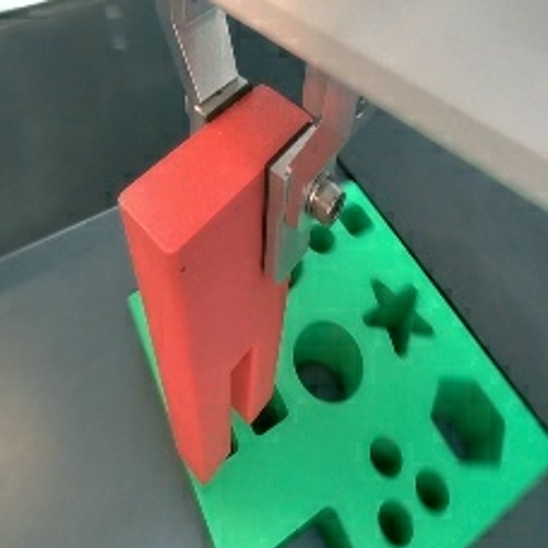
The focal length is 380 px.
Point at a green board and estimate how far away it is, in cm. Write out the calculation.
Position in the image: (388, 441)
Endpoints: (208, 524), (466, 327)
Size in pixels = sqrt((466 - 208)^2 + (524 - 327)^2) = 325 px
True size ≈ 23.1 cm
Distance from the camera = focal length * true size / size in pixels = 380 * 23.1 / 325 = 27.0 cm
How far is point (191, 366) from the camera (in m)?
0.14
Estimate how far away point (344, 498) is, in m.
0.24
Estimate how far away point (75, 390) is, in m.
0.32
